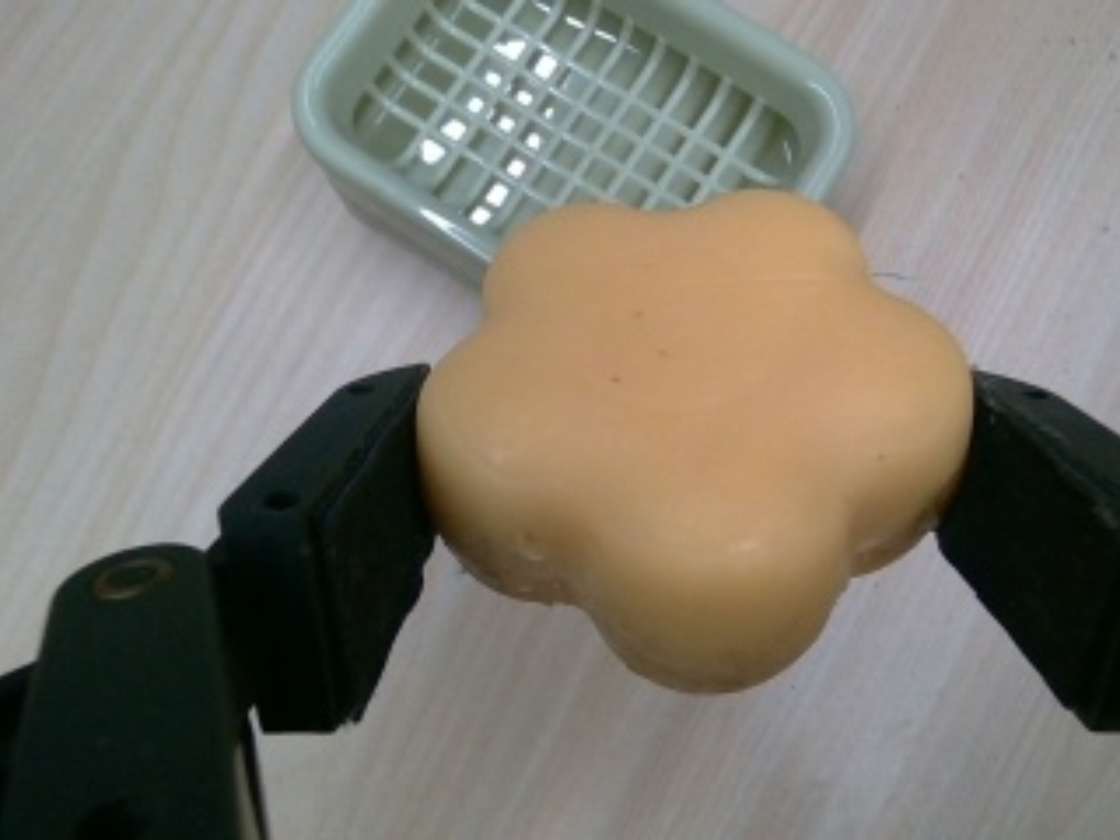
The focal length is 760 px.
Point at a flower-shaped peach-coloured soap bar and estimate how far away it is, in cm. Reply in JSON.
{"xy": [694, 411], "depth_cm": 7.9}
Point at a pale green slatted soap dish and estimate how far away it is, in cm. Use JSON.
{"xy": [495, 110], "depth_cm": 19.8}
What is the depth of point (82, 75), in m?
0.213
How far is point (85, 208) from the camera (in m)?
0.207
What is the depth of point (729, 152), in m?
0.197
